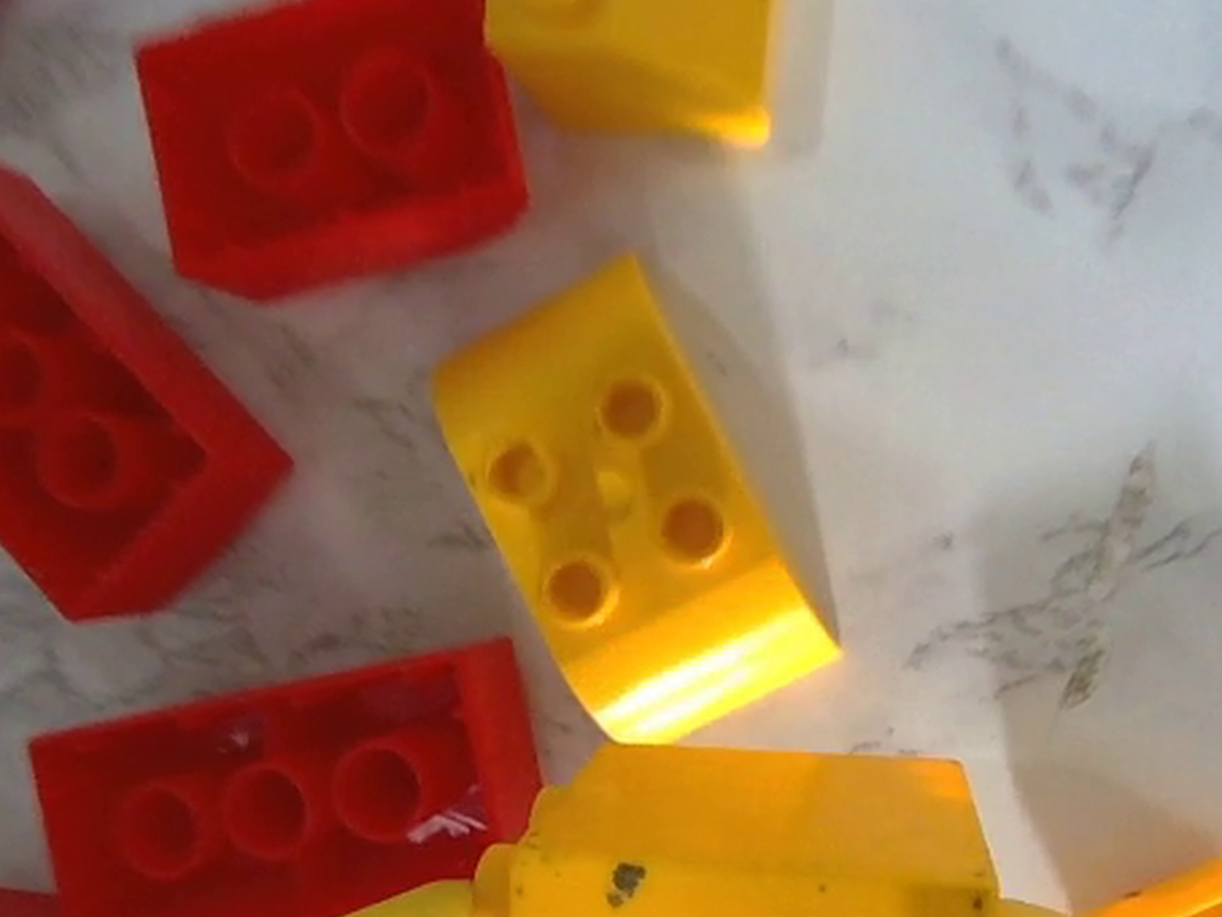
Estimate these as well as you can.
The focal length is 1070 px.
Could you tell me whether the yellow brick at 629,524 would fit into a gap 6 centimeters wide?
yes

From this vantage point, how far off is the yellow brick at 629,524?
13.0 centimeters

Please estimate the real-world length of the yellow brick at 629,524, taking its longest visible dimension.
5.9 centimeters

